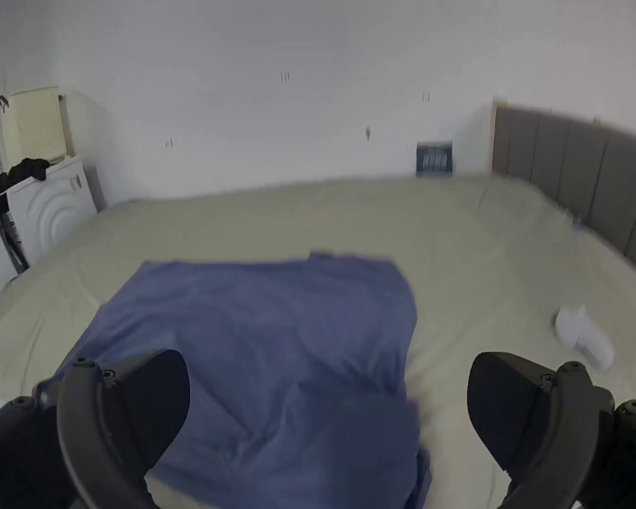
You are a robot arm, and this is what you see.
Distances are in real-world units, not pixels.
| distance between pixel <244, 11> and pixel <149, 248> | 104 centimetres |
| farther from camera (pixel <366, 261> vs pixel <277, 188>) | Pixel <277, 188> |
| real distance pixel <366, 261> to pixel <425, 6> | 111 centimetres |
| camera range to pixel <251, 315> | 46 centimetres |
